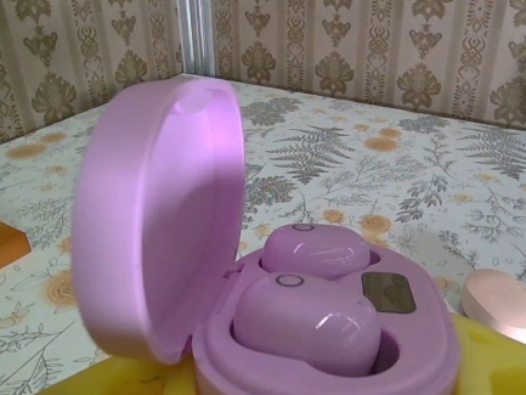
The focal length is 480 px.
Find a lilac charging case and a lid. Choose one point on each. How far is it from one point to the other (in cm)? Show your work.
Lilac charging case: pixel (162, 280), depth ≈ 7.0 cm
Lid: pixel (159, 201), depth ≈ 7.4 cm
Gap across the image ≈ 1.2 cm
Depth gap = 7.4 - 7.0 = 0.4 cm
Straight-line distance = √(gap across the image² + depth gap²) = √(1.2² + 0.4²) = 1.3 cm
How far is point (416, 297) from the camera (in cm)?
7.8
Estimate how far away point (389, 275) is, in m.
0.086
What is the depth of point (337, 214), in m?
0.439
